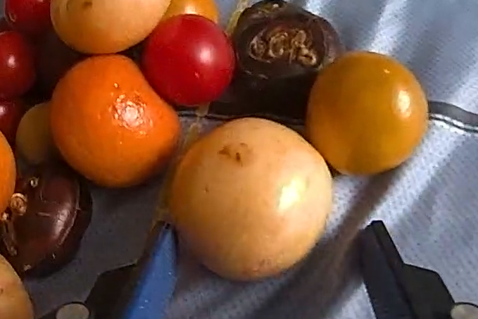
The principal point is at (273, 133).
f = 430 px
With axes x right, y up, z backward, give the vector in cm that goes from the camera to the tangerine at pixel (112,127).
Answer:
[-4.7, -0.1, -12.5]
